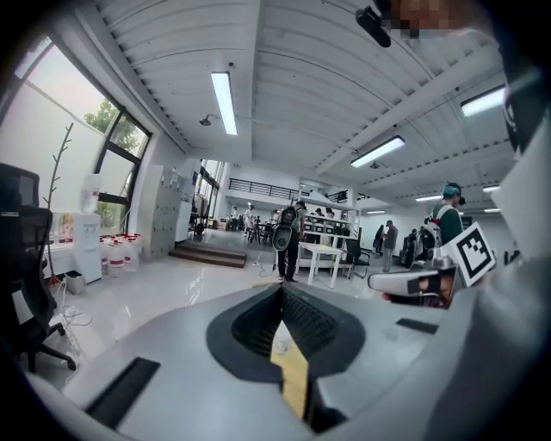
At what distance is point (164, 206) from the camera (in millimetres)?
2136

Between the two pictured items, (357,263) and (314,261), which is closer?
(314,261)

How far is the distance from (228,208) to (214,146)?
2.456 metres

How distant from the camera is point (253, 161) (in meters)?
3.515

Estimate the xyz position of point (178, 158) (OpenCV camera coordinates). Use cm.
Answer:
(-268.3, -165.4, 281.1)

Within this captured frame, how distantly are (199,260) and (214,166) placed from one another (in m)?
3.731

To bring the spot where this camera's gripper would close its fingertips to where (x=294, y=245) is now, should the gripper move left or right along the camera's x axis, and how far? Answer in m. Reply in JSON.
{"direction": "right", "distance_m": 0.303}

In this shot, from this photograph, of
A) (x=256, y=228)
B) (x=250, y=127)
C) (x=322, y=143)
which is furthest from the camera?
(x=256, y=228)

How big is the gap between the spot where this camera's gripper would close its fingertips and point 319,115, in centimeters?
250.3

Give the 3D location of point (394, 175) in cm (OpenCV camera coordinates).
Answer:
(331.3, -125.2, 285.4)

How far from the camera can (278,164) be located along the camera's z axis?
3.610m

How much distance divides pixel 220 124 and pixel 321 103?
1975 millimetres

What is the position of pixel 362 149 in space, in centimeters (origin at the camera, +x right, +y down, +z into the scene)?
(180.0, -148.7, 228.0)

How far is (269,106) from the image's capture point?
1712mm

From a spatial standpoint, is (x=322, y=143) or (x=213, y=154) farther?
(x=213, y=154)

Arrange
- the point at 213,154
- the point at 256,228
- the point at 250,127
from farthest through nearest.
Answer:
the point at 256,228 → the point at 213,154 → the point at 250,127

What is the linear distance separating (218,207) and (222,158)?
6.536ft

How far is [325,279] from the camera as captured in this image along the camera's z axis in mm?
2670

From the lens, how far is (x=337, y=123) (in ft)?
5.998

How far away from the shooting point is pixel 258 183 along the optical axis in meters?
4.861

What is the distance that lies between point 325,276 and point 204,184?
16.895 feet

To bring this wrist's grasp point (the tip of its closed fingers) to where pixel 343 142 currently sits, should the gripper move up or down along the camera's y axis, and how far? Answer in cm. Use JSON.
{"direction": "up", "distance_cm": 164.0}

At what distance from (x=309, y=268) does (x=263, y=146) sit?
133.55 inches

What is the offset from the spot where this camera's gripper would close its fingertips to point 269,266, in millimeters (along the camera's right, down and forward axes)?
(-233, 1123, 2995)

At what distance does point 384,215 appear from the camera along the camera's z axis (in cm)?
438.5

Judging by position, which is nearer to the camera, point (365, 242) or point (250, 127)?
point (250, 127)

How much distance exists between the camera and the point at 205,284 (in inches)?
70.60
